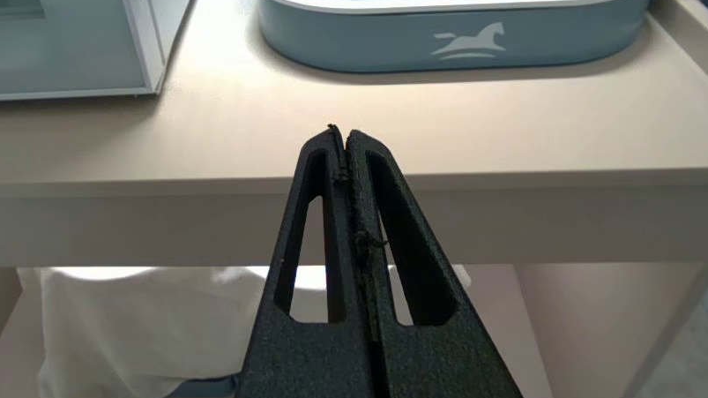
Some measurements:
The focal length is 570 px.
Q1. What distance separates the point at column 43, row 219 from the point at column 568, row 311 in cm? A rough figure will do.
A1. About 62 cm apart.

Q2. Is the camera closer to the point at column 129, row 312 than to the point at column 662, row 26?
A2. no

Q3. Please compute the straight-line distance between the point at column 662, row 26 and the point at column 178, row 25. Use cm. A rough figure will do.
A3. Around 42 cm.

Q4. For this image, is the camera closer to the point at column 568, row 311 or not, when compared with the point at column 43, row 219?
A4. no

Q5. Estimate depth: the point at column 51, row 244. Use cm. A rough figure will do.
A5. Somewhere near 42 cm.

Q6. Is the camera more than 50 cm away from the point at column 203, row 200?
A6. no

